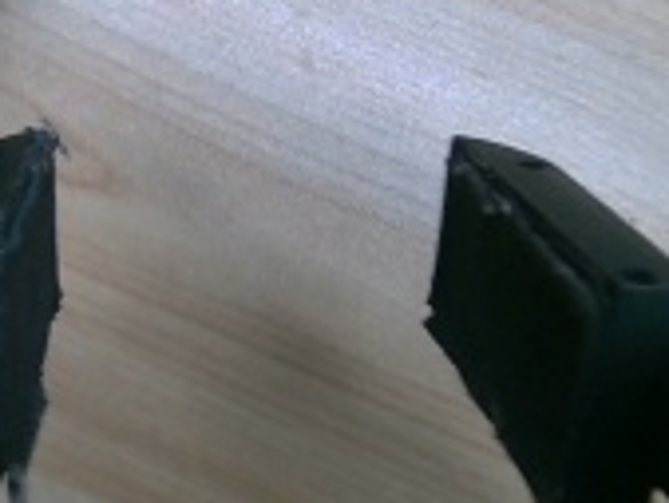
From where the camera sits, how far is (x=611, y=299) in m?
0.075

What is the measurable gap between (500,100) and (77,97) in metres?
0.066

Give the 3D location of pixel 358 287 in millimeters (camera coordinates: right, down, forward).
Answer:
(3, 5, 131)

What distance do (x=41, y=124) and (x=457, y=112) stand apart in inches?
2.52

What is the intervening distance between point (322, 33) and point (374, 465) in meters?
0.065

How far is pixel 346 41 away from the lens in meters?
0.135

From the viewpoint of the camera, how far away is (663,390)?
0.078 meters

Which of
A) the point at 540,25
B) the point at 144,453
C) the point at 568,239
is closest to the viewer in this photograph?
the point at 568,239

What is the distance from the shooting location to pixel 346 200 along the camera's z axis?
0.433ft

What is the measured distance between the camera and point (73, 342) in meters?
0.121

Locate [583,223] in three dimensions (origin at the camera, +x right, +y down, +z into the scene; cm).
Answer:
(2.2, -0.3, 8.3)

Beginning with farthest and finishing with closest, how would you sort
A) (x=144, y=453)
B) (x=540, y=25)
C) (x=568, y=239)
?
1. (x=540, y=25)
2. (x=144, y=453)
3. (x=568, y=239)

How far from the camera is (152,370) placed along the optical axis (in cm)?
12.3

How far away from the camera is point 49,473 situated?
0.387 ft

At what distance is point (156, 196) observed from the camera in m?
0.126

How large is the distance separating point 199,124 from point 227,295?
0.085 ft

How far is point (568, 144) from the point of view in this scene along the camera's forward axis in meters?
0.141

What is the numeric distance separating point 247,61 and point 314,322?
0.134 feet

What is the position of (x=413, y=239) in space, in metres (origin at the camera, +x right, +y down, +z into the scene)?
(0.011, -0.002, 0.134)

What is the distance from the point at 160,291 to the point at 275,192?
0.023 meters

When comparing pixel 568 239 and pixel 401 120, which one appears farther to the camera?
pixel 401 120

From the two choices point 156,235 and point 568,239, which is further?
point 156,235
